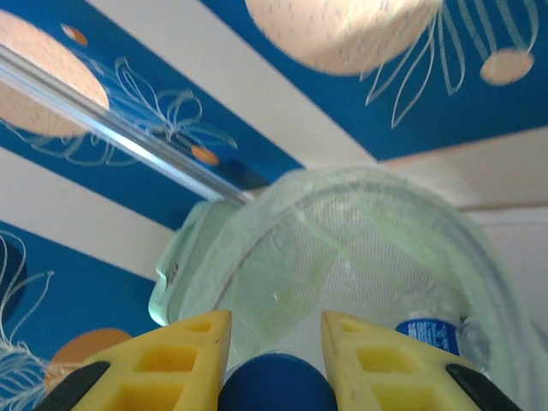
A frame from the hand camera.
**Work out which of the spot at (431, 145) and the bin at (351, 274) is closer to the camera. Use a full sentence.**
The nearer to the camera, of the spot at (431, 145) and the bin at (351, 274), is the bin at (351, 274).

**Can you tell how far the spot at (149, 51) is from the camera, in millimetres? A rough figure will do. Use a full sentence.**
The picture puts the spot at (149, 51) at a depth of 425 millimetres.

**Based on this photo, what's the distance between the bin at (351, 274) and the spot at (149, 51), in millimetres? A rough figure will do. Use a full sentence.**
Measured point to point, the bin at (351, 274) and the spot at (149, 51) are 366 millimetres apart.

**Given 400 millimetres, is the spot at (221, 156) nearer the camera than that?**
No

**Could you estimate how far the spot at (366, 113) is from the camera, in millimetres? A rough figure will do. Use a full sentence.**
The spot at (366, 113) sits 391 millimetres from the camera.

